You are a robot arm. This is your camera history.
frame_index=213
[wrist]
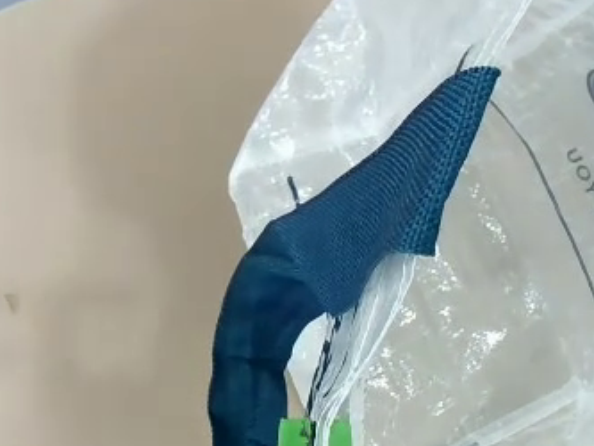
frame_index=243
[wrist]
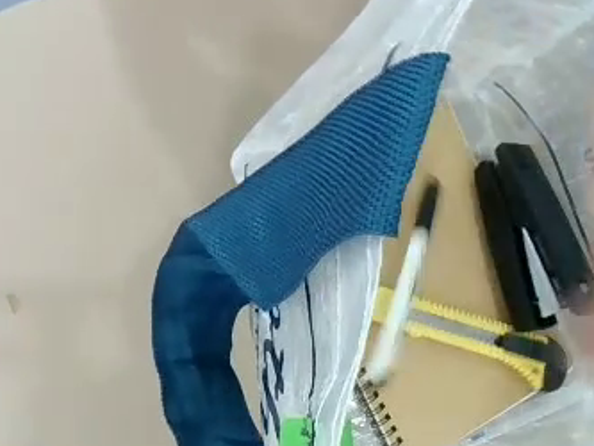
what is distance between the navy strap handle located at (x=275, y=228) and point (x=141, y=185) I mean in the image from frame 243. 271 millimeters
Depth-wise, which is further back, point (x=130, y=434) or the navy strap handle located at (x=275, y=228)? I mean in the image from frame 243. Point (x=130, y=434)
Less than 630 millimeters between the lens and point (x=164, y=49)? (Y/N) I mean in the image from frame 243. Y
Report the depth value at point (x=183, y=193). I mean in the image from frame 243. 400 millimeters
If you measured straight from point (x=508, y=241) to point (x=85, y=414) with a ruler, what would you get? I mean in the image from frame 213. 293 millimeters
